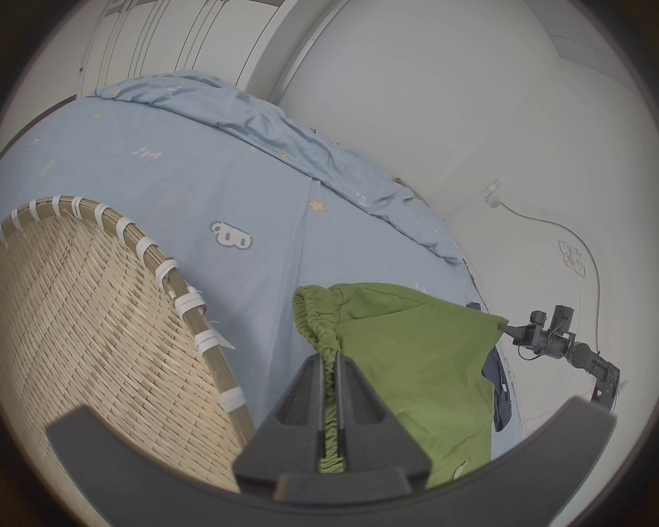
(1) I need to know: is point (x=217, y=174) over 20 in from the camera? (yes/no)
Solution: no
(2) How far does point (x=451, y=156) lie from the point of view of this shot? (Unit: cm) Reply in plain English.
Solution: The camera sees point (x=451, y=156) at a depth of 124.2 cm.
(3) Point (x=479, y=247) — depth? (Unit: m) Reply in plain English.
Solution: The z-distance from the camera to point (x=479, y=247) is 0.915 m.
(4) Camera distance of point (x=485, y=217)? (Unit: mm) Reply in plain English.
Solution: Point (x=485, y=217) appears at a camera distance of 916 mm.
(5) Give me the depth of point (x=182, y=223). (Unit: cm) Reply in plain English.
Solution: Point (x=182, y=223) lies at roughly 16.2 cm from the camera.
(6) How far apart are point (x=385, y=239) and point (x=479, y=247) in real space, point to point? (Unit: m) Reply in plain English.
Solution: Straight-line distance, point (x=385, y=239) to point (x=479, y=247): 0.940 m.
